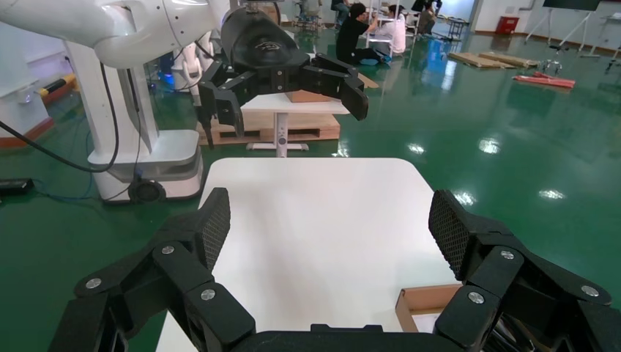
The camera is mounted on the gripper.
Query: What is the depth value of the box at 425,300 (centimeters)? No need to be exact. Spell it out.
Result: fifty centimetres
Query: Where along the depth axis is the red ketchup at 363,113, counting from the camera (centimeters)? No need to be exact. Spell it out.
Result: not found
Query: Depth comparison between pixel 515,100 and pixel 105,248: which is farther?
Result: pixel 515,100
